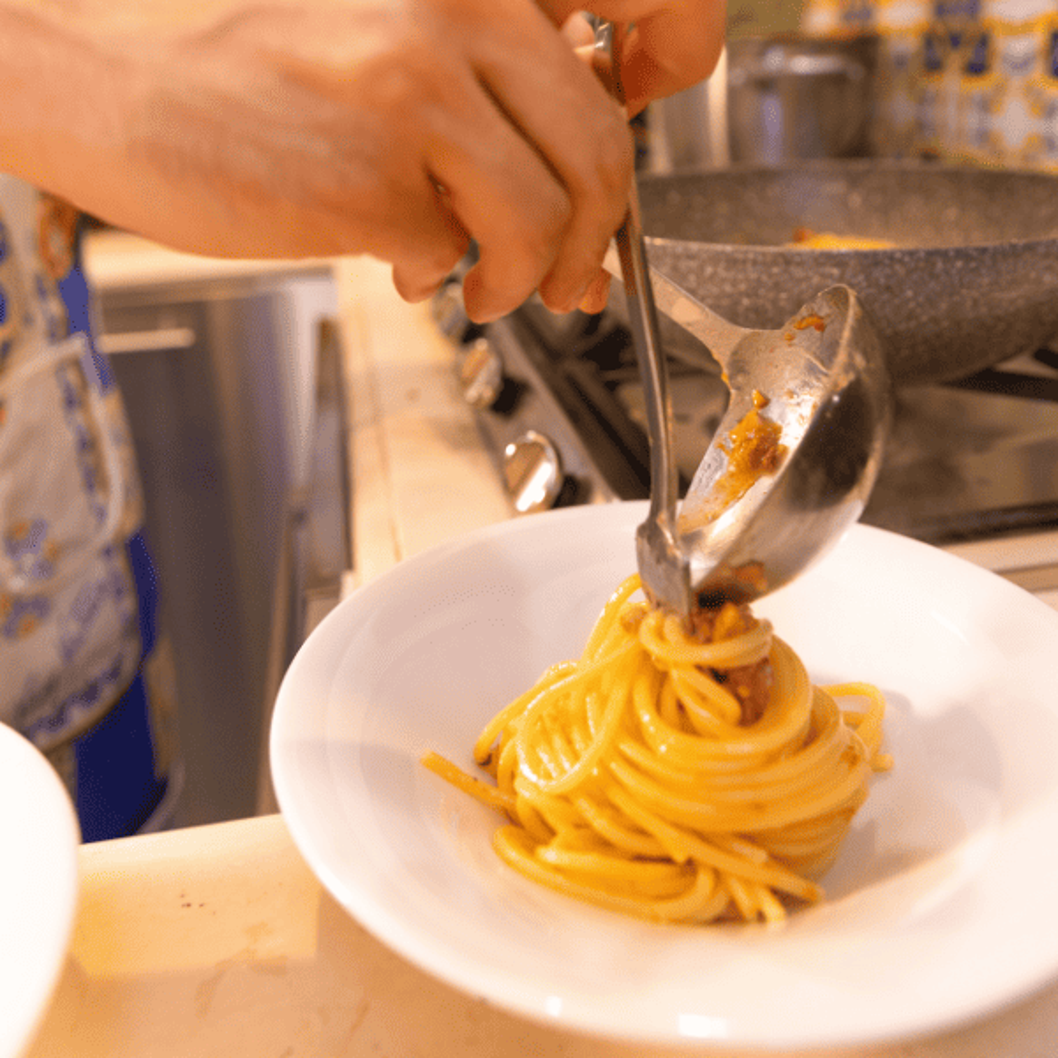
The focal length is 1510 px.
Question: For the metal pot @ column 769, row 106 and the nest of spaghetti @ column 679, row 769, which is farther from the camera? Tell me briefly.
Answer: Looks like the metal pot.

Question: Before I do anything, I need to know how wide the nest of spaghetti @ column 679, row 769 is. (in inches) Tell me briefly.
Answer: Close to 4.3 inches.

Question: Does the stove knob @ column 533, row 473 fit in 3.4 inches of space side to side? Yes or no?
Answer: Yes

